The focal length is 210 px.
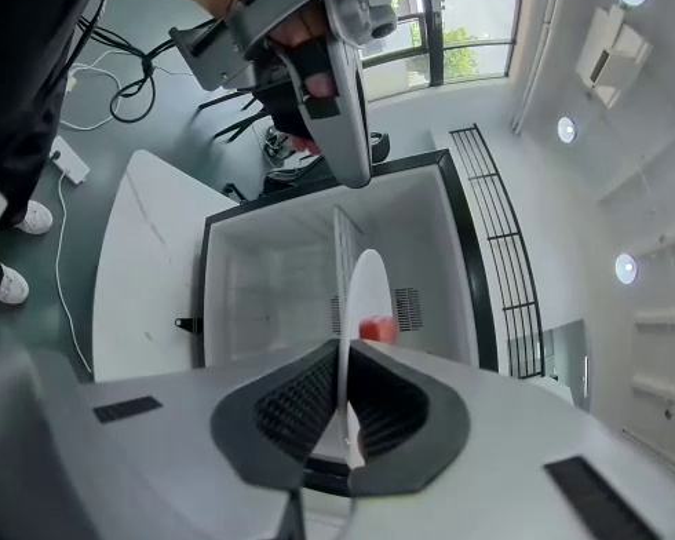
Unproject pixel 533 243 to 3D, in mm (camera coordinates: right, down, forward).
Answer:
(3845, -391, 3112)

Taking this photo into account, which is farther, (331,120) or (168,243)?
(168,243)

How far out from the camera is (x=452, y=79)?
2927mm

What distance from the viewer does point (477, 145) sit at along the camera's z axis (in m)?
3.646

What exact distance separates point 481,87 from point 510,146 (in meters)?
1.505

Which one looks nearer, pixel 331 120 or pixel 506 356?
pixel 331 120

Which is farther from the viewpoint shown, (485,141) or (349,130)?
(485,141)

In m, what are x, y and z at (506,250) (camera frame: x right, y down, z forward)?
(3.298, -0.292, 3.369)

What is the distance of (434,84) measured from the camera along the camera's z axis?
3089 millimetres

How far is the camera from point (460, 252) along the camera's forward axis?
21.1 cm

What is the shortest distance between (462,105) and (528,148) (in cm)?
185.3

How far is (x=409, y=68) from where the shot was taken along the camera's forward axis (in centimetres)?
286.5

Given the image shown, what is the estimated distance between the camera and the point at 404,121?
383.2cm

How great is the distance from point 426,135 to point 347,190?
17.309 ft

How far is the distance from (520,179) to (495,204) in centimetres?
86.7

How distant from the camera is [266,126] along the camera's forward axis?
6.261 ft

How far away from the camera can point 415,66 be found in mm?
2818
